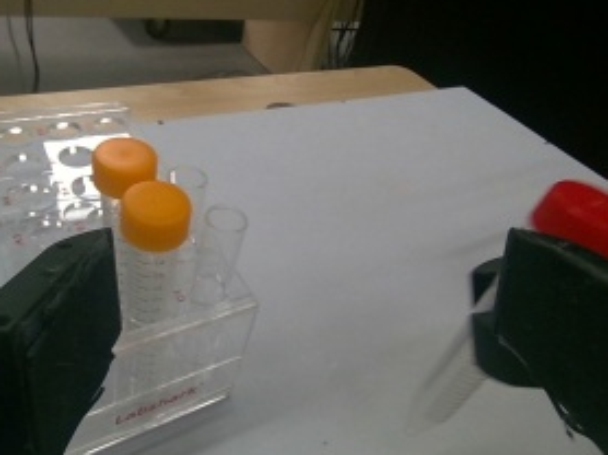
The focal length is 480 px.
Someone behind the camera is looking at the orange cap near (156, 202). Which way should they turn their head to see the red cap near (578, 215), left or right?
right

Which half of the photo could be discarded by mistake without losing the red cap near (578, 215), right or left?
left

To approach the orange cap near (156, 202), should a gripper at the image's centre head right or left in the picture?
left

